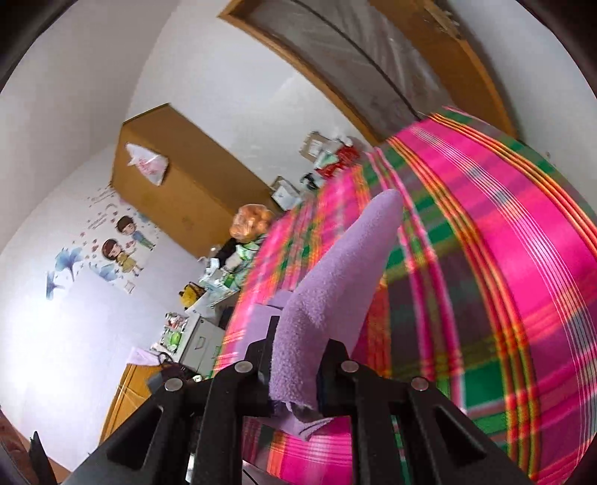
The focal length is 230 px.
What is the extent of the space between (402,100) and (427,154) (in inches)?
61.84

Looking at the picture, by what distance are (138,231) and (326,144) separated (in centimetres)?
183.2

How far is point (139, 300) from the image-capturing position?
159.5cm

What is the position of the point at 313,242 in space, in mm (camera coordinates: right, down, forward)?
(40, -43, 518)

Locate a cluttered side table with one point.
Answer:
[209, 291]

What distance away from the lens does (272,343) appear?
0.277ft

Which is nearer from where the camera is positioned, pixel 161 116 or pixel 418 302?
pixel 418 302

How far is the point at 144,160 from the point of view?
126.5 centimetres

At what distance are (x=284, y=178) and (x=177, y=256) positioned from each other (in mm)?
1255

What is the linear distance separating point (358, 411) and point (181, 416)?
0.173ft

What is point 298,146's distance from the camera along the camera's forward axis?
5.489 feet

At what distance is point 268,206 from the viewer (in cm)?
190.7

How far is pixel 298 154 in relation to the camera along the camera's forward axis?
172.4 centimetres

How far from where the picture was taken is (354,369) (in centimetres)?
7.3

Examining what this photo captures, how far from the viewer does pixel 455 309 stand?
185mm

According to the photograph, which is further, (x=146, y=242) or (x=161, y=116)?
(x=146, y=242)

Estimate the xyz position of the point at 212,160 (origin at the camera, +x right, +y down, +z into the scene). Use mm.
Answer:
(-677, -827, 1648)

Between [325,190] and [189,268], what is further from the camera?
[189,268]
